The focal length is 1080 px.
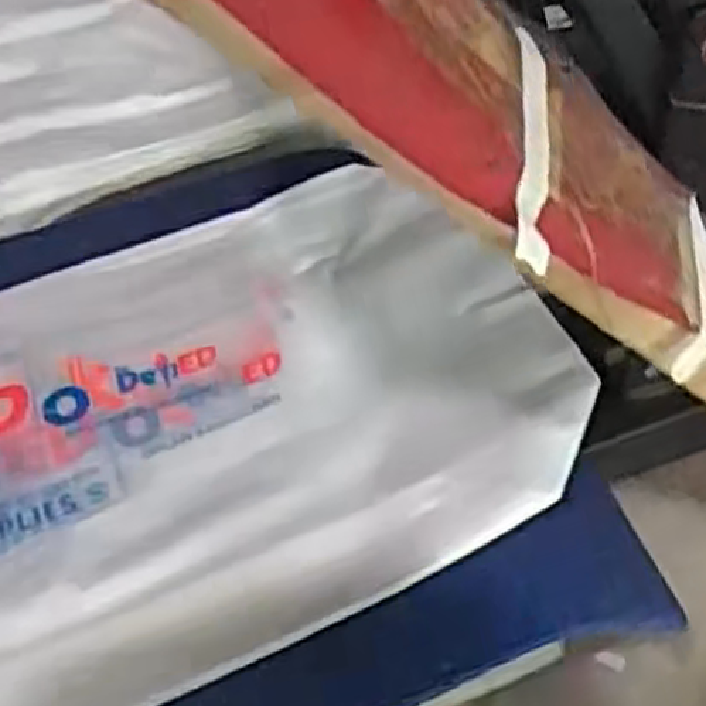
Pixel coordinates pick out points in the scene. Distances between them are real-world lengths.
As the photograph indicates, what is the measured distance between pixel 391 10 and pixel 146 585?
1.191 feet

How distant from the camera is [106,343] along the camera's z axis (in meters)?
0.637

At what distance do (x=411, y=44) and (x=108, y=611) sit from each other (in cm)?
36.2

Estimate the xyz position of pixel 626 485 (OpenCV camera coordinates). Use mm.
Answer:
(174, 85, 688)

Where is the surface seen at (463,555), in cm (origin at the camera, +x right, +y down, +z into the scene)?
(5.2, 9.3, 51.3)

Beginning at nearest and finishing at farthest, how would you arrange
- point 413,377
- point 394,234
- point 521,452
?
point 521,452
point 413,377
point 394,234

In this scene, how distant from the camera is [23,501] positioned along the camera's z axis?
57.4cm

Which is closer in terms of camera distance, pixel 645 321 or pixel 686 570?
pixel 645 321

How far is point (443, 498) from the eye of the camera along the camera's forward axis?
21.00 inches

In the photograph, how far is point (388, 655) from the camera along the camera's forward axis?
501 millimetres

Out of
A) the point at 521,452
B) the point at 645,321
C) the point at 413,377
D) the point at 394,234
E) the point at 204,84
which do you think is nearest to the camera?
the point at 645,321

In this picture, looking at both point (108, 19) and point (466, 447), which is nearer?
point (466, 447)

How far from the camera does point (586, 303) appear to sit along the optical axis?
1.052ft

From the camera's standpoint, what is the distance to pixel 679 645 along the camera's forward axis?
2.057 feet

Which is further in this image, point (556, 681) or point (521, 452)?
point (556, 681)

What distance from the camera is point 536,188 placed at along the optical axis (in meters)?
0.286

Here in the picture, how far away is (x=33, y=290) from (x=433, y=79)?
45.8cm

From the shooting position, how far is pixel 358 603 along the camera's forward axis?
512 mm

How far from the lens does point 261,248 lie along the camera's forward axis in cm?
67.3

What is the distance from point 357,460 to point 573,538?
120 mm

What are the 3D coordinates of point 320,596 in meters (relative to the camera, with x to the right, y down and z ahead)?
(-0.013, 0.110, 0.519)

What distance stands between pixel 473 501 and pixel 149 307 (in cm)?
23.6

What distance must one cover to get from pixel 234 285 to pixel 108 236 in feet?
0.363
